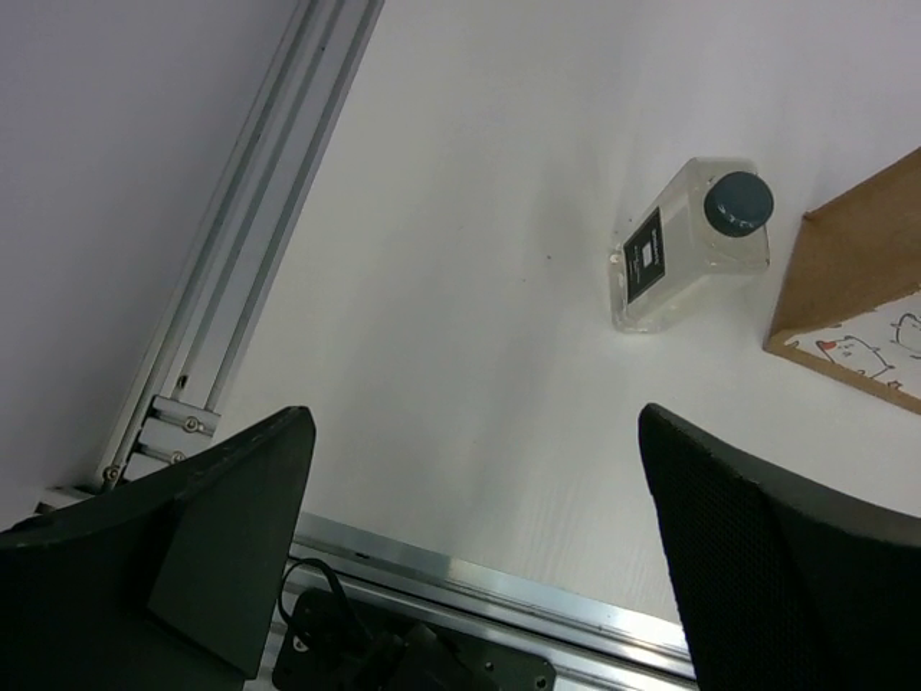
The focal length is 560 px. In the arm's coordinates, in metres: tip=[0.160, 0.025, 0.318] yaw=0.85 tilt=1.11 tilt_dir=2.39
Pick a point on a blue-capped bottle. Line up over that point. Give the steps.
Blue-capped bottle: at (695, 245)
Spot straight below the gripper: (449, 460)
Error right in the image ≈ 0.140 m
Error up in the image ≈ 0.119 m
Image right, in the arm's axes = (cos(yaw), sin(yaw)) = (cos(0.85), sin(0.85)) = (0.660, 0.751)
Image up, in the arm's axes = (-sin(yaw), cos(yaw)) = (-0.751, 0.660)
Move = error right × image right + error up × image up = 0.140 × (0.660, 0.751) + 0.119 × (-0.751, 0.660) = (0.003, 0.184) m
Target = tip + move = (0.160, 0.025) + (0.003, 0.184) = (0.163, 0.209) m
Distance to move = √(0.003² + 0.184²) = 0.184 m
Lined up before moving (within 0.02 m)? 0.184 ≥ 0.02, so no
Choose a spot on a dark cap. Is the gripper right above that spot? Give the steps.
Dark cap: at (740, 200)
Spot straight below the gripper: (449, 460)
Error right in the image ≈ 0.158 m
Error up in the image ≈ 0.137 m
Image right, in the arm's axes = (cos(yaw), sin(yaw)) = (cos(0.85), sin(0.85)) = (0.660, 0.751)
Image up, in the arm's axes = (-sin(yaw), cos(yaw)) = (-0.751, 0.660)
Move = error right × image right + error up × image up = 0.158 × (0.660, 0.751) + 0.137 × (-0.751, 0.660) = (0.001, 0.209) m
Target = tip + move = (0.160, 0.025) + (0.001, 0.209) = (0.161, 0.234) m
Distance to move = √(0.001² + 0.209²) = 0.209 m
Lined up (within 0.02 m)? 0.209 ≥ 0.02, so no
